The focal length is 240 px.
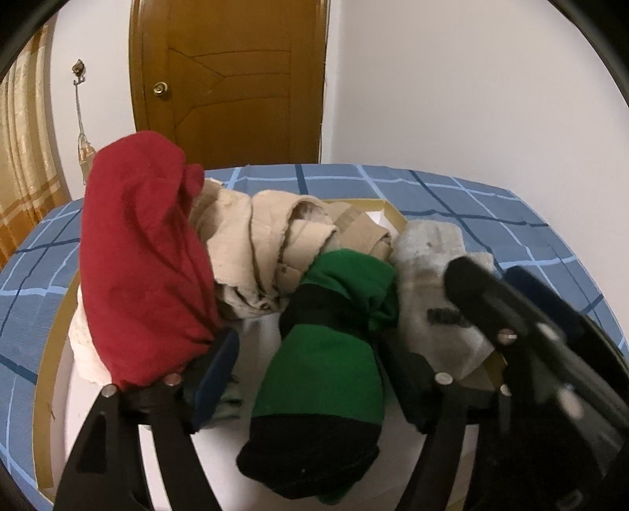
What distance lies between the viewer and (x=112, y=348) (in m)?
0.065

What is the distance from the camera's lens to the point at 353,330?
0.108 m

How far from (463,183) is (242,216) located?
0.476 m

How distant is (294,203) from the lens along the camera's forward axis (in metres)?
0.134

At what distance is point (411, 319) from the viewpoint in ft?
0.373

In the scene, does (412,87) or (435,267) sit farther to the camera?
(412,87)

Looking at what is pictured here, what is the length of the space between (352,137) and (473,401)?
3.876 ft

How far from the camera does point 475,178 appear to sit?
53.9 cm

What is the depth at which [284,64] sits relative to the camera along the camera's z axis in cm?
81.2

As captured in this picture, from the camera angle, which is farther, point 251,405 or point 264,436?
point 251,405

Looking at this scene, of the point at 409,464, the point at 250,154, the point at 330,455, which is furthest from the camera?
the point at 250,154

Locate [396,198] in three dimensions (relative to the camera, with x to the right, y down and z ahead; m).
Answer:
(0.123, -0.098, 0.309)

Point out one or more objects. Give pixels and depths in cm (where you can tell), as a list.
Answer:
- green-and-black underwear [326, 366]: 8.6 cm
- red garment [146, 271]
- shallow drawer [43, 377]

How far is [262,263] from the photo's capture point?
130 mm

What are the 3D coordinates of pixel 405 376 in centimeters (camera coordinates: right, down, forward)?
(3.6, 3.9, 7.7)

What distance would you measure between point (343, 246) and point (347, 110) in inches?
43.64

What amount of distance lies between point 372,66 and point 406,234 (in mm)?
1006

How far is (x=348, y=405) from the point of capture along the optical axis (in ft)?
0.248
